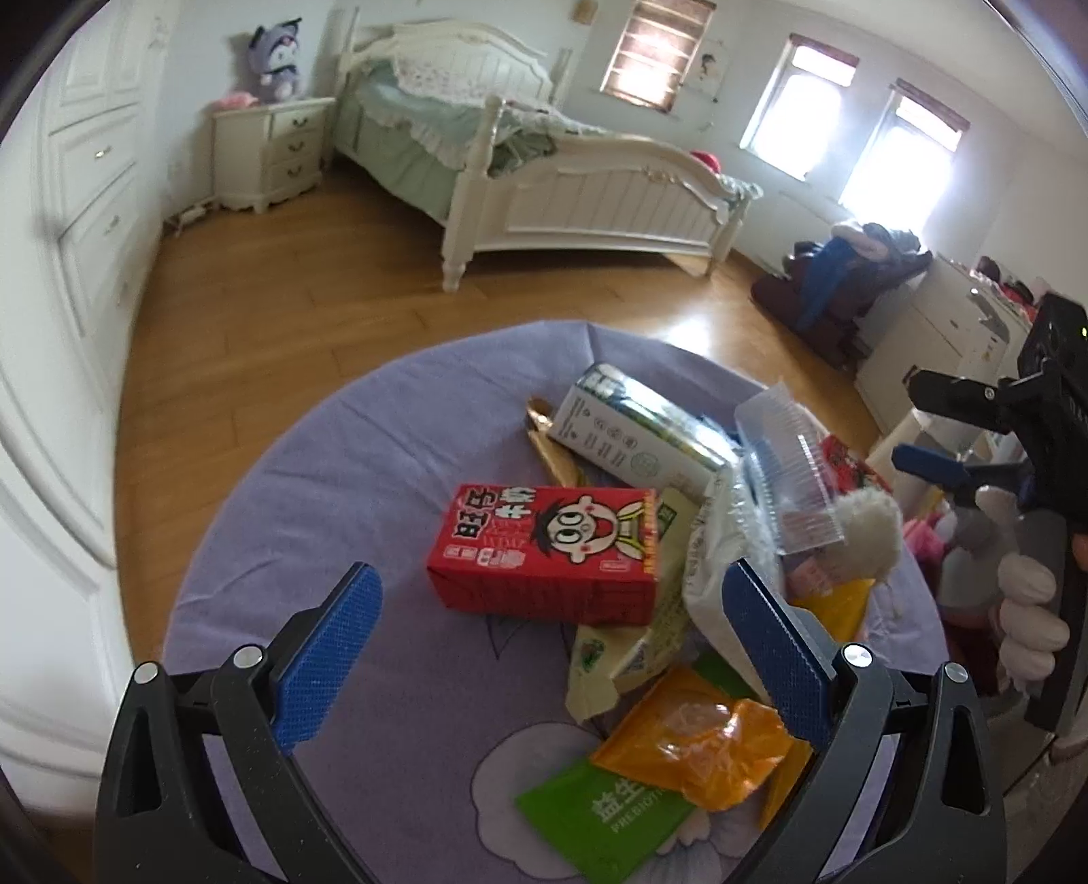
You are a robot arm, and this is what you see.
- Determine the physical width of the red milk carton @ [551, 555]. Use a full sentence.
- The width of the red milk carton @ [551, 555] is 6.0 cm.
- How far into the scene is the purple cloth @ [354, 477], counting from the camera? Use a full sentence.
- The range from the camera to the purple cloth @ [354, 477] is 20.2 cm.
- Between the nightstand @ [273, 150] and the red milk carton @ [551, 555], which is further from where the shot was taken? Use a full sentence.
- Of the red milk carton @ [551, 555] and the nightstand @ [273, 150], the one with the larger depth is the nightstand.
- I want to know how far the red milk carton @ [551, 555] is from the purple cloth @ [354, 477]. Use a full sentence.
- distance from the red milk carton @ [551, 555] to the purple cloth @ [354, 477] is roughly 11.2 cm
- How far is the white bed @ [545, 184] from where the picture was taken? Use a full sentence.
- In this image, the depth of the white bed @ [545, 184] is roughly 125.8 cm.
